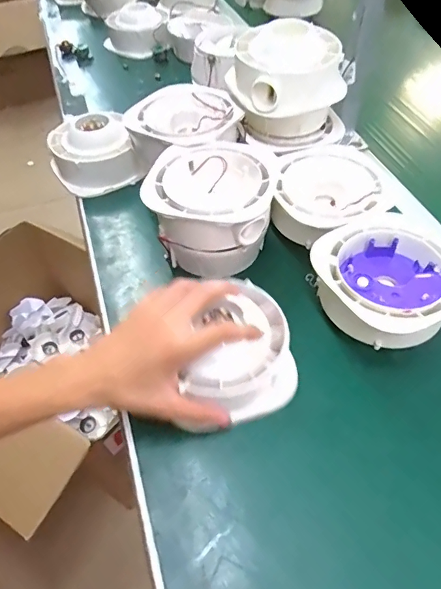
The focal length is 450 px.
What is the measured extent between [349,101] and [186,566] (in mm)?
641

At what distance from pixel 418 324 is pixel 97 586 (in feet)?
3.293

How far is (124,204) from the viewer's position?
0.632 meters

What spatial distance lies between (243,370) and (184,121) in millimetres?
358

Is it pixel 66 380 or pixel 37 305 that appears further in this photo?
pixel 37 305

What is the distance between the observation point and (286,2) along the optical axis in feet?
3.218

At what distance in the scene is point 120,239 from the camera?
1.919 ft

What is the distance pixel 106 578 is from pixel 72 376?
2.948ft

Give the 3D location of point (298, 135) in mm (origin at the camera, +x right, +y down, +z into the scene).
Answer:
(103, -210, 594)

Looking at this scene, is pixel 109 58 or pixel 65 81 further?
pixel 109 58

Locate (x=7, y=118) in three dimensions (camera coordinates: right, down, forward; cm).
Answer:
(-108.1, -89.2, 227.4)

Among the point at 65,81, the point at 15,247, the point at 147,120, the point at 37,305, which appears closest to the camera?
the point at 147,120

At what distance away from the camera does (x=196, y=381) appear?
392mm

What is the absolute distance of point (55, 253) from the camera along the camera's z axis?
116.7 centimetres

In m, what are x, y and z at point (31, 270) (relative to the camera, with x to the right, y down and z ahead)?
(-0.476, -0.062, 1.131)

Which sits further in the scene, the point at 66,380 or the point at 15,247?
the point at 15,247

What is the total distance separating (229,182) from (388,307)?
0.723 feet

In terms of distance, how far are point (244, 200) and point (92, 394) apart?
24.4 cm

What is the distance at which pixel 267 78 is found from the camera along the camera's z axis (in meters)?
0.519

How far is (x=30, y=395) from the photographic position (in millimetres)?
351

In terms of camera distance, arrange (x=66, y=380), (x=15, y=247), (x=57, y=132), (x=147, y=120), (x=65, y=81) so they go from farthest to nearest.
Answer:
1. (x=15, y=247)
2. (x=65, y=81)
3. (x=57, y=132)
4. (x=147, y=120)
5. (x=66, y=380)

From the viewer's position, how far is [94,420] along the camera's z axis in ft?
3.427

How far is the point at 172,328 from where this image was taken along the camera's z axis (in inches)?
14.50
